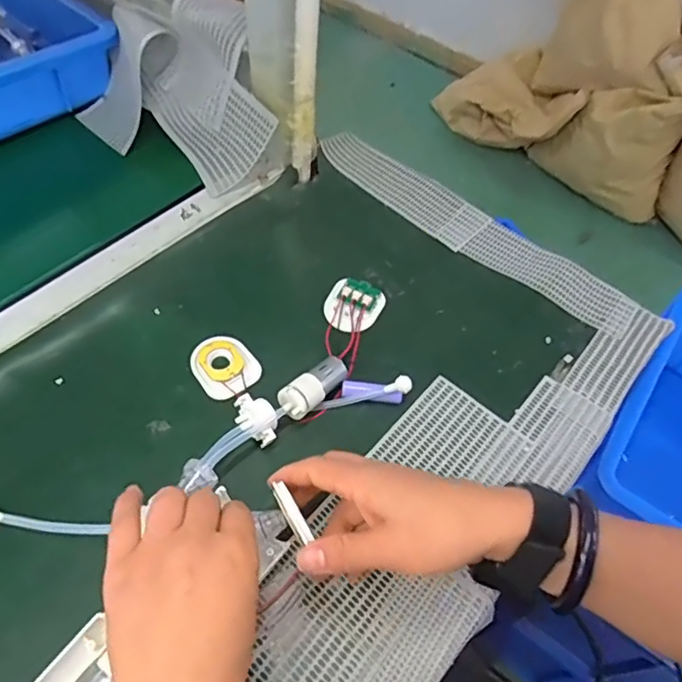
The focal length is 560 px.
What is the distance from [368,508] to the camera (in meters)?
0.33

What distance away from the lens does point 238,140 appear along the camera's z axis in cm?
58.1

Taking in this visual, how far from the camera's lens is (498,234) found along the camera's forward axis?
0.59m

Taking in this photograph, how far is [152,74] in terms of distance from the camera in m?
0.64

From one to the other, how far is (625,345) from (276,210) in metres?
0.37

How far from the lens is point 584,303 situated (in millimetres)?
543

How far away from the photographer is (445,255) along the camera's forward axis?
0.57 meters

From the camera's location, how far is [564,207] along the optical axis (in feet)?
5.56

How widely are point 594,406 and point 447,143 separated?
164.9cm

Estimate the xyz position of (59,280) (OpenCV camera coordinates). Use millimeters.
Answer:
(-250, -54, 502)

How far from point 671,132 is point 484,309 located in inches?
50.83

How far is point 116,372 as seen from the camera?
0.47 metres

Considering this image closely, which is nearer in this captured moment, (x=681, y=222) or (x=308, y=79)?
(x=308, y=79)

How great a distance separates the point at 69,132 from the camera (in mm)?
686

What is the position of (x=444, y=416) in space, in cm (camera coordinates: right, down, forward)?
(8.7, 6.3, 47.2)

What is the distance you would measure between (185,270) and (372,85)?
182.5 cm

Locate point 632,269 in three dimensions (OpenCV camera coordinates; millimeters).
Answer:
(835, -203, 1616)

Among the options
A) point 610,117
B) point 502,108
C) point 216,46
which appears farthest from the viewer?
point 502,108

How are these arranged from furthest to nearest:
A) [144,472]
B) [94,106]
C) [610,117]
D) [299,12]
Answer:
1. [610,117]
2. [94,106]
3. [299,12]
4. [144,472]

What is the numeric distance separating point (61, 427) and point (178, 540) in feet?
0.64

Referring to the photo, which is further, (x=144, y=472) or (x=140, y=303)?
(x=140, y=303)

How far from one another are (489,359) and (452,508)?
21.9 cm
